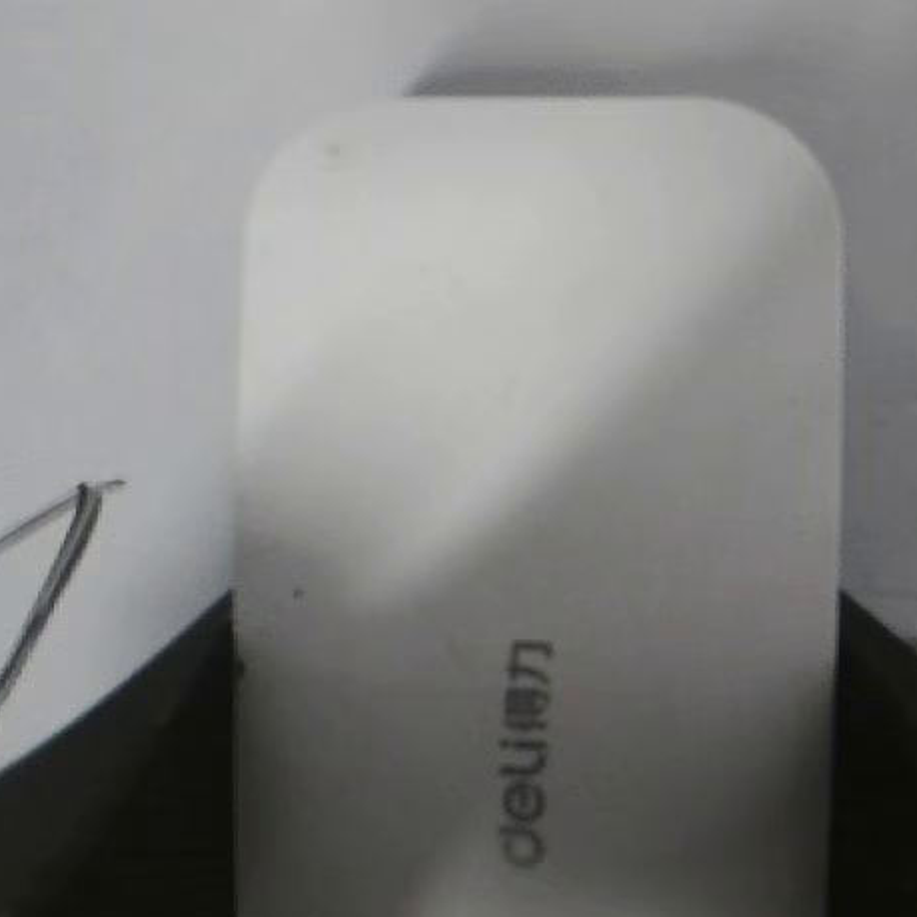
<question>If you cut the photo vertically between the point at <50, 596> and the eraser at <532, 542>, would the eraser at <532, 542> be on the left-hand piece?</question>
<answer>no</answer>
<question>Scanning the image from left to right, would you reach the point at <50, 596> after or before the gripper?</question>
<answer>before</answer>
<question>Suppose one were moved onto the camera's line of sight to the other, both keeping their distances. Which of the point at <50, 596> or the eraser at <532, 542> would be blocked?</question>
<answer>the point</answer>
